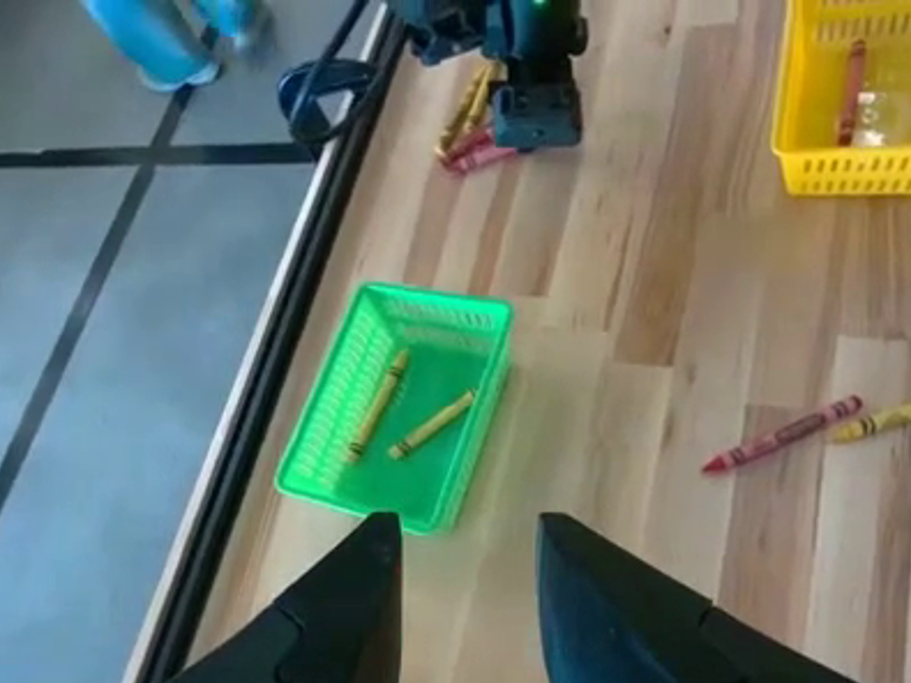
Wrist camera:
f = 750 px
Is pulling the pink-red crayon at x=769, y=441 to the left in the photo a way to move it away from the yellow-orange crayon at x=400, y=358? No.
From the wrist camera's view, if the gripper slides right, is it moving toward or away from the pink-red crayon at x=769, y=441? Toward.
